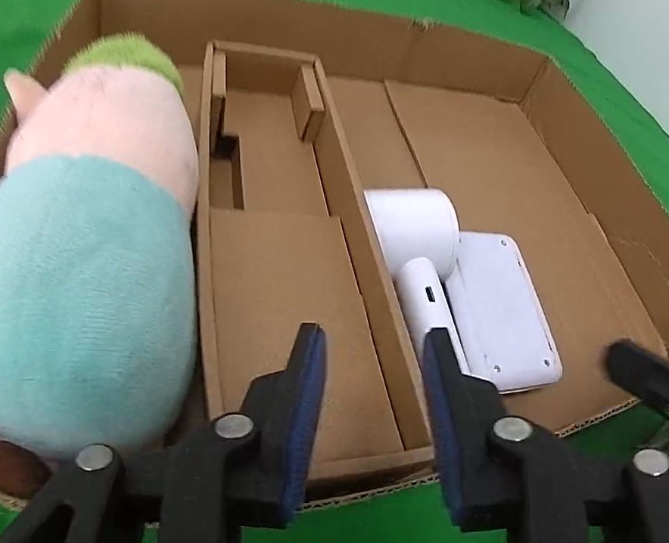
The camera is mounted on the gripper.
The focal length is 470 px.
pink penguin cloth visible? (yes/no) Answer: No.
Find a cardboard box and give the pixel. Don't guess: give null if it isn't shown. Answer: x=295, y=26
